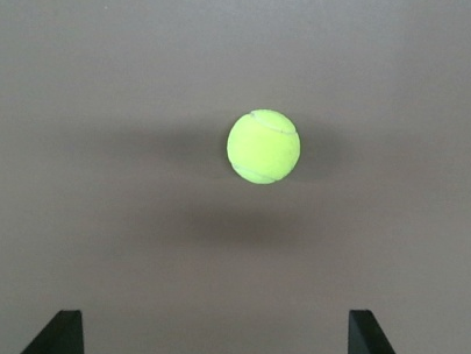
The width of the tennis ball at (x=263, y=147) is 0.06 m.
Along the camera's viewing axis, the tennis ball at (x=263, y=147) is 0.39 m out.
